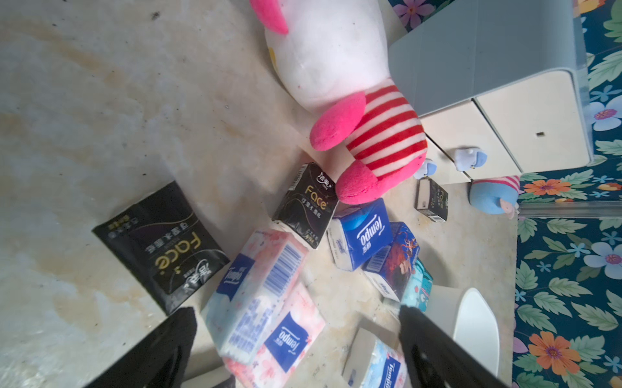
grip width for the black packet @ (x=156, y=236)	6.1 cm
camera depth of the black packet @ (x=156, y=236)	12.8 cm
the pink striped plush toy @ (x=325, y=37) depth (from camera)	14.8 cm
